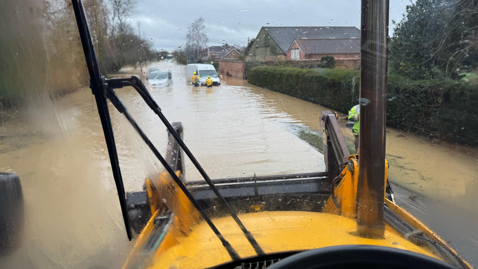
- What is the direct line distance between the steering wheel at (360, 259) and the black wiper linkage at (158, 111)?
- 55.8 centimeters
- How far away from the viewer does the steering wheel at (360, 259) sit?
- 78.7 centimeters
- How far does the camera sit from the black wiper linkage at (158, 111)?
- 99.3 centimeters
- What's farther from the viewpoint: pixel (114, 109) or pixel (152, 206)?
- pixel (152, 206)
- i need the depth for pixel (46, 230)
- 94.0 centimeters
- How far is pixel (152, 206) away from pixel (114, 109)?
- 36.7 centimeters
